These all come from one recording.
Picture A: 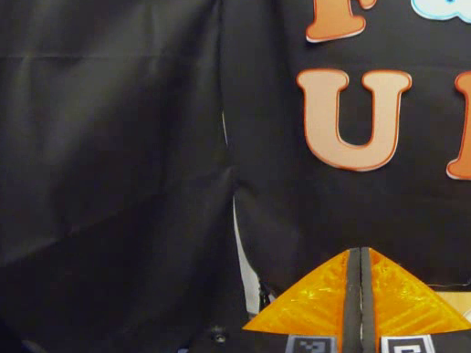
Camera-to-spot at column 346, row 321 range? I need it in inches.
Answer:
3.4
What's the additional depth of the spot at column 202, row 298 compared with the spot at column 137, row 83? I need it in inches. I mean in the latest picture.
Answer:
12.6
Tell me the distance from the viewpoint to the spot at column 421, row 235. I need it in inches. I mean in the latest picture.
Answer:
27.1
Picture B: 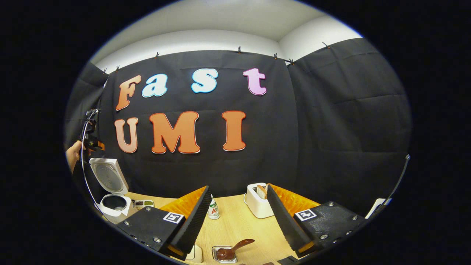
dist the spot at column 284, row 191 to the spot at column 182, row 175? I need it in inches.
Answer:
31.0
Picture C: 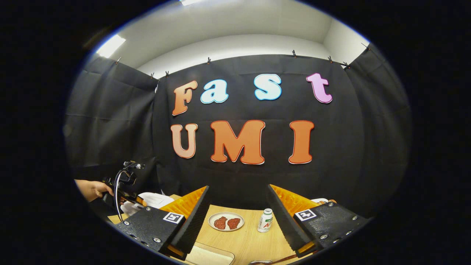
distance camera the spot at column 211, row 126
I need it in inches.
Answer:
31.2
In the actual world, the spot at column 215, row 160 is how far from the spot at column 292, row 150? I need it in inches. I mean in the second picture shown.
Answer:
24.6
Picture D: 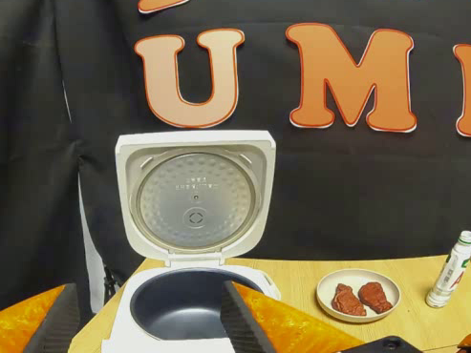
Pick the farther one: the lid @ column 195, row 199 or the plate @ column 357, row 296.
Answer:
plate
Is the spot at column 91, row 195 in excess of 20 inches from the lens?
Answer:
Yep.
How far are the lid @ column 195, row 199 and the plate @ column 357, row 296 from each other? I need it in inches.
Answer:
17.3
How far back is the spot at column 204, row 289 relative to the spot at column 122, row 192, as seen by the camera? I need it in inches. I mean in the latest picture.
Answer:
3.2
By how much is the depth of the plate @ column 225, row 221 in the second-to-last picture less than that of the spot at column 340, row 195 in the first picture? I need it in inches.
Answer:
13.2
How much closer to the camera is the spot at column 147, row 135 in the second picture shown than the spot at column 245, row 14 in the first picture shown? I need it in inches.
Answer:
8.4
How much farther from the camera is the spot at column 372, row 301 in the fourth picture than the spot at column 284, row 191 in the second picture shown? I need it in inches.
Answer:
16.9
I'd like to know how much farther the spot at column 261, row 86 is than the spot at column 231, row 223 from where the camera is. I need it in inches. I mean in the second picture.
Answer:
16.6
